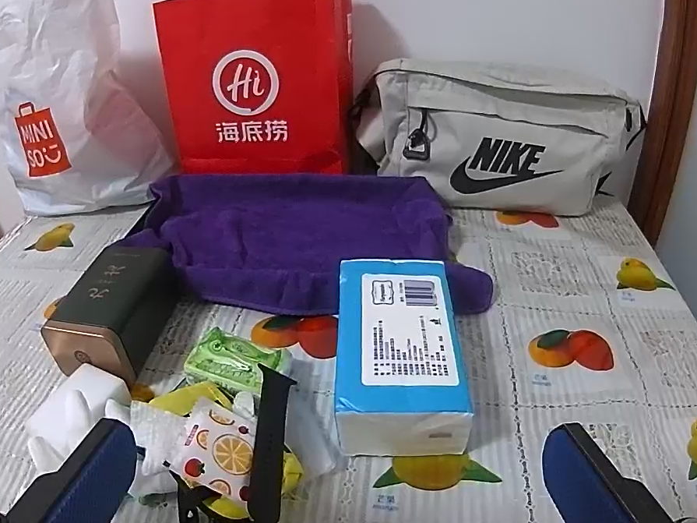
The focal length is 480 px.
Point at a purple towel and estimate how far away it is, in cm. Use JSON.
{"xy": [262, 243], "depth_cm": 53.2}
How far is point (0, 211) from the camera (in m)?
0.822
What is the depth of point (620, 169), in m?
0.689
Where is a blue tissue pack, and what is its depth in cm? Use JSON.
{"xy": [401, 380], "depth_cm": 30.4}
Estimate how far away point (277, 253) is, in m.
0.515
